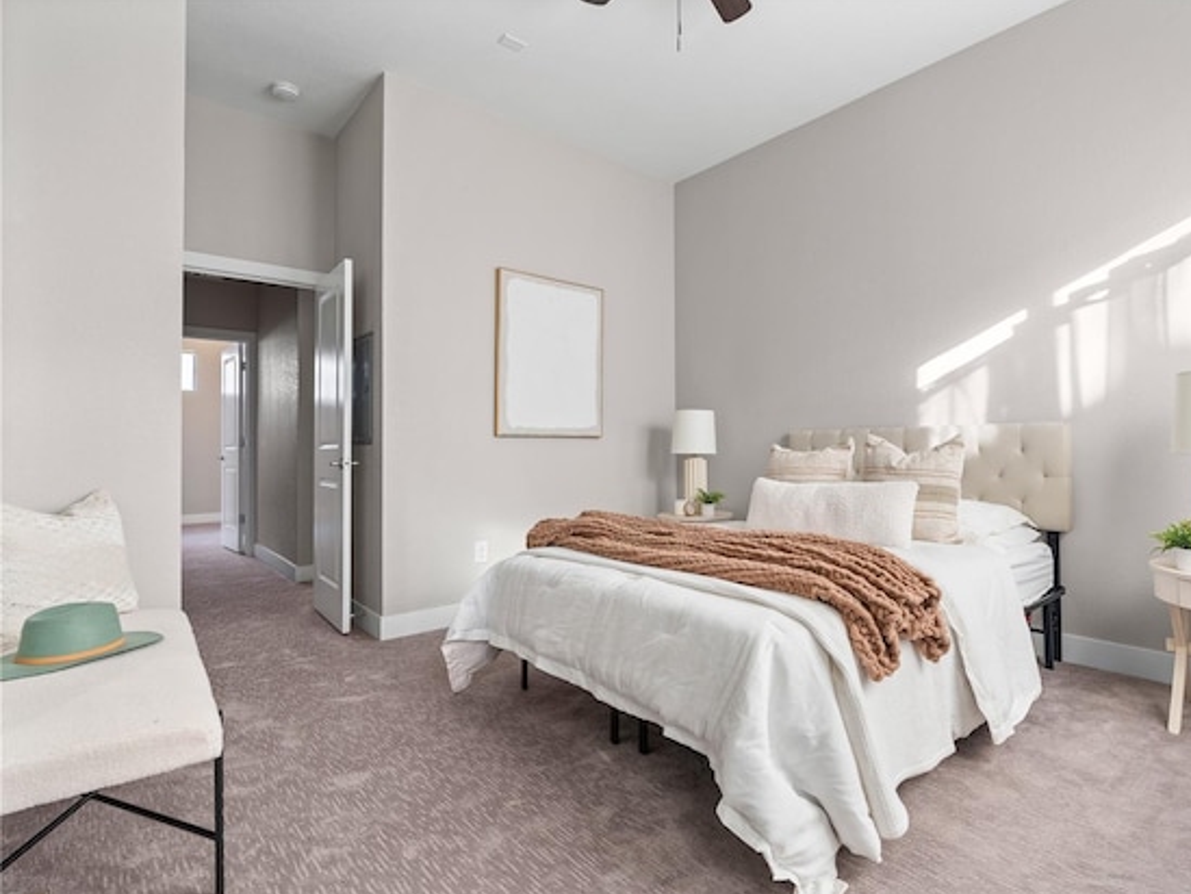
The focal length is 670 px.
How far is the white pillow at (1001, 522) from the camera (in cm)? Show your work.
Opposite edges: (958, 523), (1033, 523)
Real size ~ 33.9 cm
Size in pixels = 1033 - 958 = 75 px
Depth = focal length * real size / size in pixels = 670 * 33.9 / 75 = 302.8 cm
